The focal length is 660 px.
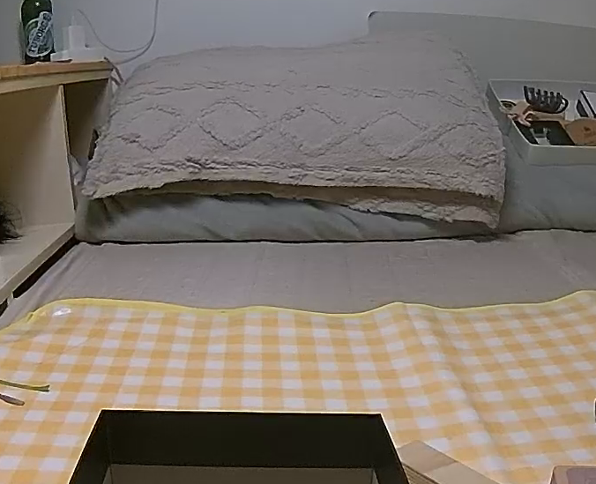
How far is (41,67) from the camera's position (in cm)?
93.7

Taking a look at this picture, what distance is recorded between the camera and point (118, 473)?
0.427m

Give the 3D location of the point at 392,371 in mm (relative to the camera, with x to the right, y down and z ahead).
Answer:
(95, 130, 649)

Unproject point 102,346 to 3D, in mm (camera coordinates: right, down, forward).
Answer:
(-209, 106, 676)

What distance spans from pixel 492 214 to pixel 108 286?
62.1 cm

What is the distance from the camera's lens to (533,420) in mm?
544

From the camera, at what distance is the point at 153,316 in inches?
29.59

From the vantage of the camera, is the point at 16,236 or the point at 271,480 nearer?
the point at 271,480

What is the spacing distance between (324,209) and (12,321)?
0.540 metres

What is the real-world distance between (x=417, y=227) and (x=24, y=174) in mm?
683

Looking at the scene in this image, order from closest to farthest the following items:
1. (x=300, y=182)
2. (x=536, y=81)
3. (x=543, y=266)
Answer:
(x=543, y=266), (x=300, y=182), (x=536, y=81)

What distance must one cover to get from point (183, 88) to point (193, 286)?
1.295 ft

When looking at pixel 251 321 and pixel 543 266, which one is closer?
pixel 251 321

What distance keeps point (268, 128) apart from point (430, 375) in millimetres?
561

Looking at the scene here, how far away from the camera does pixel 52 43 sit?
132.5 cm

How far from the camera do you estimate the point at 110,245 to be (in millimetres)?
1058

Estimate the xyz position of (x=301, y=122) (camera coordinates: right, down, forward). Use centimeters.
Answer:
(0.4, -19.7, 106.9)

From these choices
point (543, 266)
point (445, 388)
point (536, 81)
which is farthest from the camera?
point (536, 81)

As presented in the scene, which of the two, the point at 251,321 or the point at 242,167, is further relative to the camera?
the point at 242,167

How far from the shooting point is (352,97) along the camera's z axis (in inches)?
42.94

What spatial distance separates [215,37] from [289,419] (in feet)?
3.650

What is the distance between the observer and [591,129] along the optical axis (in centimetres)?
121.3

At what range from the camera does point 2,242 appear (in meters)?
1.016
